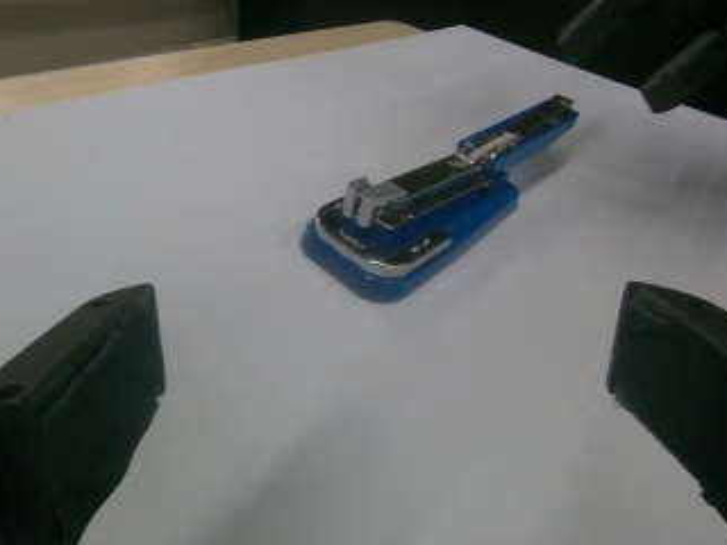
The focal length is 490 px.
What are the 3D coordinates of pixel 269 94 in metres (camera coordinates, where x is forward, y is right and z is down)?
(0.355, -0.069, -0.130)

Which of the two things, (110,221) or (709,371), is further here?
(110,221)

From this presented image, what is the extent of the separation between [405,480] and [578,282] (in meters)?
0.146

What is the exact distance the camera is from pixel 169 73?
0.376m

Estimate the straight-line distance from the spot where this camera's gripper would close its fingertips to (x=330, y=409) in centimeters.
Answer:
7.0

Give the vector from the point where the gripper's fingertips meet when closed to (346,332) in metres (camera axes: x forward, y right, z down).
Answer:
(0.084, -0.010, 0.017)

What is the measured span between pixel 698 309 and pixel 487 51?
529 millimetres

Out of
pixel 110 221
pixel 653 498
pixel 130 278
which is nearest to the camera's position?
pixel 653 498

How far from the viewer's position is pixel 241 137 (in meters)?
0.302

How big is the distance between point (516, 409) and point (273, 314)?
10.0 centimetres

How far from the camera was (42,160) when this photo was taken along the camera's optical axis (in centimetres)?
24.7

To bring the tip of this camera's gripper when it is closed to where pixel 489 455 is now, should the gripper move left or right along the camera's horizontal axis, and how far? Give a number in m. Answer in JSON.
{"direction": "right", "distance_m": 0.040}

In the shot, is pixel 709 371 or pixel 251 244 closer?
pixel 709 371

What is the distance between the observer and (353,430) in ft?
0.544

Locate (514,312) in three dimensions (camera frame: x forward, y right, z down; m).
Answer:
(0.226, 0.068, 0.018)

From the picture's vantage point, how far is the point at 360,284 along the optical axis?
213 mm

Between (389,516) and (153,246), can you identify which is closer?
(389,516)

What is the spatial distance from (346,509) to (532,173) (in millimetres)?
259

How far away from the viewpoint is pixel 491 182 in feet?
0.907

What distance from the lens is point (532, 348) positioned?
0.211 meters

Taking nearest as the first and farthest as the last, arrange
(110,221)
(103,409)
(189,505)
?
(103,409) < (189,505) < (110,221)

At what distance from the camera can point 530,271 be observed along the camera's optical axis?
25.0 centimetres

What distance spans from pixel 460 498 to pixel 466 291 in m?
0.099

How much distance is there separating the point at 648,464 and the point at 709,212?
229mm

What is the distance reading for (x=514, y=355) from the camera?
0.206 m

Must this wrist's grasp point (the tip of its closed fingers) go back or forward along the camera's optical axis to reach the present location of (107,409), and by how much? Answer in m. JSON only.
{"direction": "back", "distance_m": 0.042}

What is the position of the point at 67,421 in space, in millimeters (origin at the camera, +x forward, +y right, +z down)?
(62, -39, 20)
